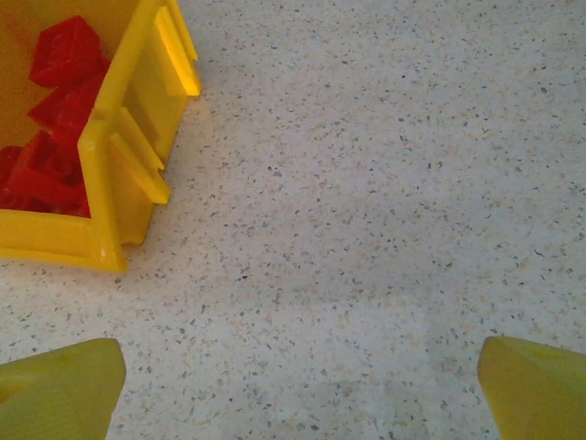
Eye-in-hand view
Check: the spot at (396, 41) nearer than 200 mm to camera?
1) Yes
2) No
2)
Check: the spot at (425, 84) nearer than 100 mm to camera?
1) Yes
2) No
2)
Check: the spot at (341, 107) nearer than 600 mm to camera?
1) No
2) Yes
2)
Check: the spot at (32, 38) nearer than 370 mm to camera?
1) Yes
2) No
1)
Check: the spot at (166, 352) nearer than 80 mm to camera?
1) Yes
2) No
2)
